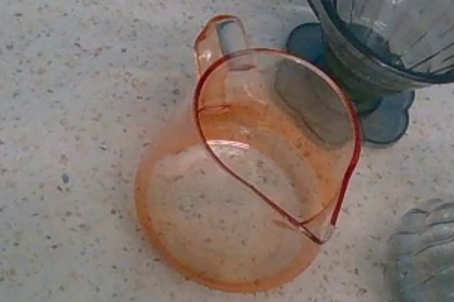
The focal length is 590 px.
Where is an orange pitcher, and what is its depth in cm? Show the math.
Position in the image: (233, 232)
Opposite edges: (198, 280), (299, 58)
Apparent size = sqrt((299 - 198)^2 + (280 - 58)^2) = 244 px
Physical size: about 11.8 cm
Distance from the camera = focal length * physical size / apparent size = 590 * 11.8 / 244 = 28.5 cm
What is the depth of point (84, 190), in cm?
29.8
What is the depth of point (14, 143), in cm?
29.5
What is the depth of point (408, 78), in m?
0.292
